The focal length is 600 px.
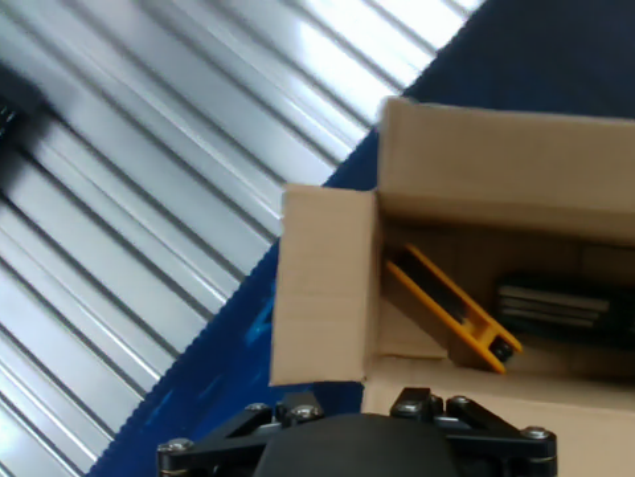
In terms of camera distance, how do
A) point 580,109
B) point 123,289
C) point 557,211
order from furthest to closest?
1. point 123,289
2. point 580,109
3. point 557,211

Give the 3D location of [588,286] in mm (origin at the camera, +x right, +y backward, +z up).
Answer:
(196, -422, -35)

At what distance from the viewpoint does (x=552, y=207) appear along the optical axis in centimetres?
32.1

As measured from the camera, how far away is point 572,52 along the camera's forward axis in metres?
0.469

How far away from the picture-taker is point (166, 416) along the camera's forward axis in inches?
18.86

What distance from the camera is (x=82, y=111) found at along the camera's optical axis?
0.528 metres

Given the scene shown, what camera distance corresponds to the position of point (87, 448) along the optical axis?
48.6 centimetres

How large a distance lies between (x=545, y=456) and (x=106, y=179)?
45.4cm

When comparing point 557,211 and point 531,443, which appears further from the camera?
point 557,211

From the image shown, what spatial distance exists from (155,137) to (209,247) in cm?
10.6

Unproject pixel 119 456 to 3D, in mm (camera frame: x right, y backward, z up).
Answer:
(-154, -481, -171)

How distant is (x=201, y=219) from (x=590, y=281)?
1.008 ft

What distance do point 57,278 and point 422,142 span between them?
1.135 feet

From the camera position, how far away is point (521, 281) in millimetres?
430

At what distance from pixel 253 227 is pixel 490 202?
0.221m

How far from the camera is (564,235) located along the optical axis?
416 millimetres

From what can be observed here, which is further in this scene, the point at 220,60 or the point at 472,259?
the point at 220,60

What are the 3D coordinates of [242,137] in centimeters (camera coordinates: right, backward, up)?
(-6.2, -50.3, 8.4)

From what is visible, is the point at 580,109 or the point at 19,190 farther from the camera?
the point at 19,190

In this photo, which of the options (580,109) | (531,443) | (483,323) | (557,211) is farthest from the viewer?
(580,109)

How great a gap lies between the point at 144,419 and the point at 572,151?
37.3 centimetres

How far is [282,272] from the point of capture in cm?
30.2

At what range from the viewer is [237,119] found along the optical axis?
1.658ft
